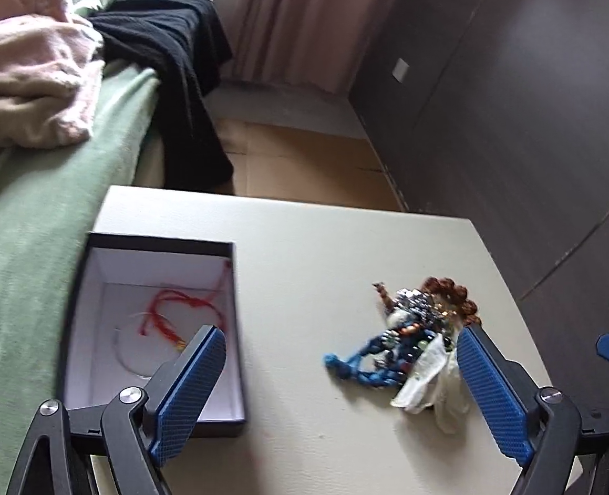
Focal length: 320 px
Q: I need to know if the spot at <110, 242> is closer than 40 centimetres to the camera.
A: yep
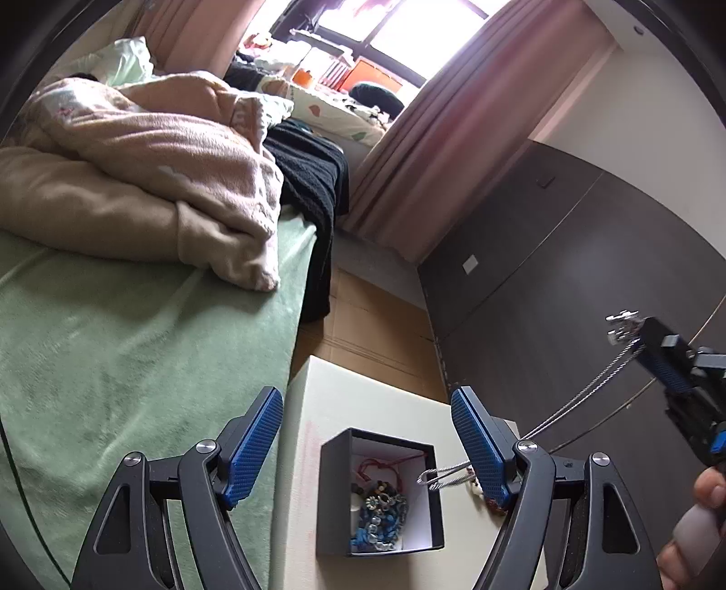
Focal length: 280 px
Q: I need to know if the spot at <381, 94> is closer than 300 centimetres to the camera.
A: yep
